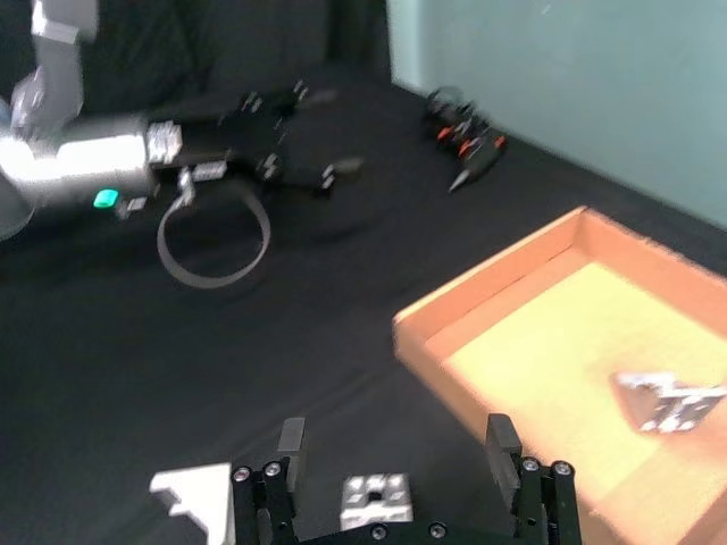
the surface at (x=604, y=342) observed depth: 323 millimeters.
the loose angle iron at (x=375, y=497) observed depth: 243 millimeters.
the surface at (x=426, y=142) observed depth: 559 millimeters.
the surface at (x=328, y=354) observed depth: 329 millimeters.
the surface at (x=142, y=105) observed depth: 763 millimeters.
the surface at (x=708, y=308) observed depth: 322 millimeters.
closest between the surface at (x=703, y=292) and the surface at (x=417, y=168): The surface at (x=703, y=292).
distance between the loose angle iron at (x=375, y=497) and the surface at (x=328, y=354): 111 millimeters.
